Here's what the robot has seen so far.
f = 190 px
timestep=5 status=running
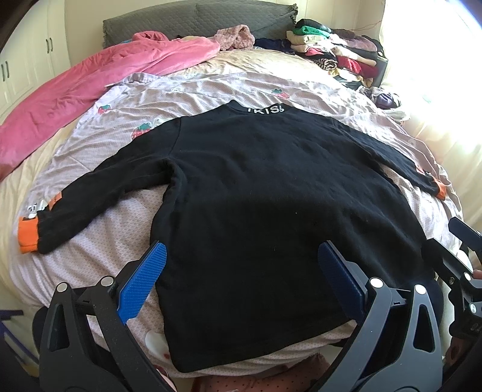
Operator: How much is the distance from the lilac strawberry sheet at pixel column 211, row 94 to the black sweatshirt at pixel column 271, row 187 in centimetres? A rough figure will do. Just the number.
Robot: 36
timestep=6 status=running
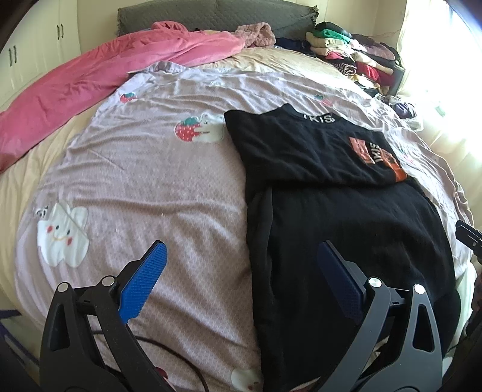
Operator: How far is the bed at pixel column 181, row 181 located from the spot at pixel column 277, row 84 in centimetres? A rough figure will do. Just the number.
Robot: 42
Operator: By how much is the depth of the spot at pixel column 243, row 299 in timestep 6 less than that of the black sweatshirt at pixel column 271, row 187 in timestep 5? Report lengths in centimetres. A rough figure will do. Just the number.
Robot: 9
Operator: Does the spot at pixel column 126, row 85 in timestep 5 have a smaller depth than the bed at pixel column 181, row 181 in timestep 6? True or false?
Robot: false
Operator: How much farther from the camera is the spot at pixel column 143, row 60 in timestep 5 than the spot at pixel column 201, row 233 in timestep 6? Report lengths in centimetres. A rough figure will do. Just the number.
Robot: 43
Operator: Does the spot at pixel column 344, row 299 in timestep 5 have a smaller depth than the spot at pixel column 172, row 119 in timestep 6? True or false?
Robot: true
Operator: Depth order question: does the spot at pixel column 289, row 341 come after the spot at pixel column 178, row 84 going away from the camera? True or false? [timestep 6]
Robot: false
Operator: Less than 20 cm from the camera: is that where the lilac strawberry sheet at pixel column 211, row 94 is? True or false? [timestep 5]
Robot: false
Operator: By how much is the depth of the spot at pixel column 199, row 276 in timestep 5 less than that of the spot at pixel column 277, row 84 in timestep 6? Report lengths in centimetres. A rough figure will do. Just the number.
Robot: 30
